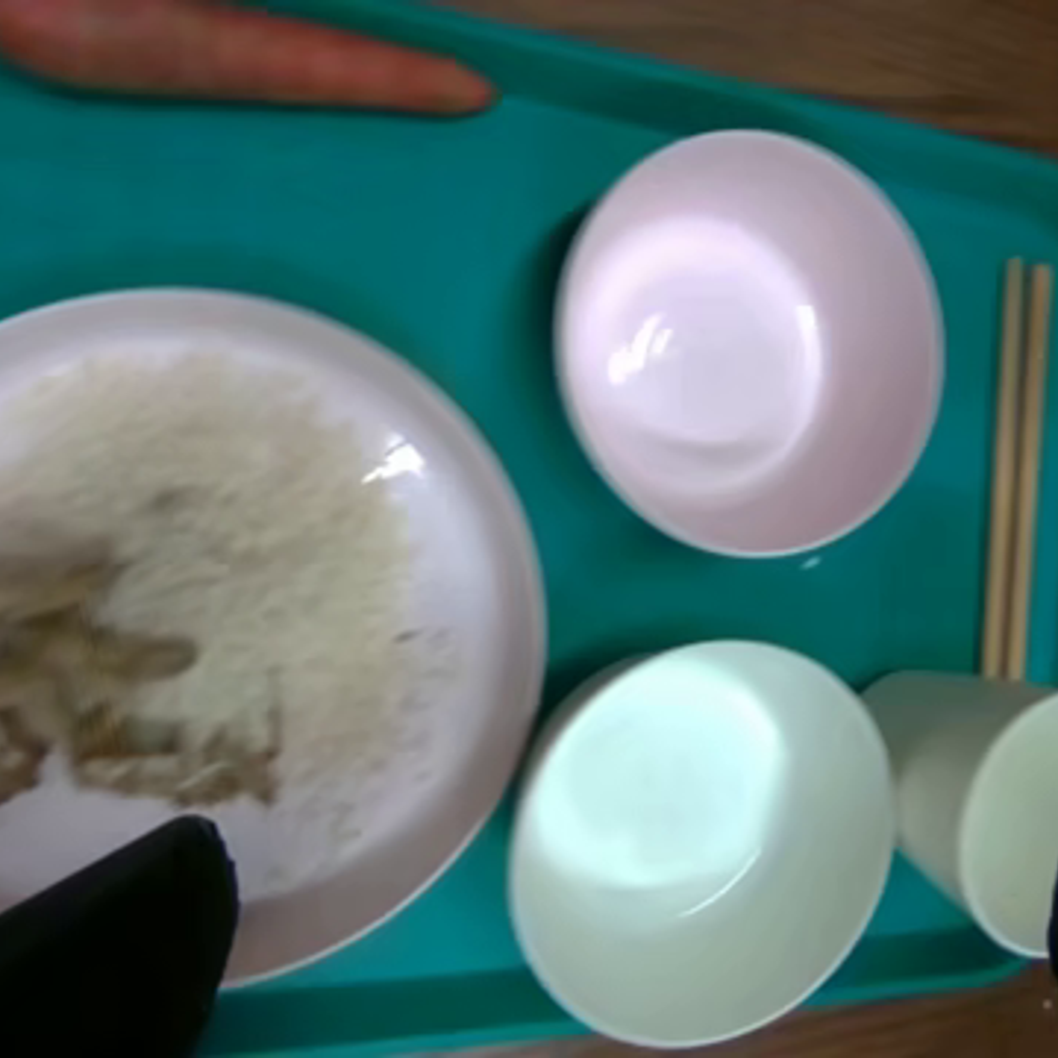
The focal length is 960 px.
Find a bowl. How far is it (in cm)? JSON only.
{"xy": [750, 321], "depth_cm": 31.2}
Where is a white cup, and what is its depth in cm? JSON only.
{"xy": [1033, 765], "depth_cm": 26.5}
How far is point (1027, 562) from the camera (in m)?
0.357
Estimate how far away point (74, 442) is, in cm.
24.7
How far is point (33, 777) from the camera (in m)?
0.247
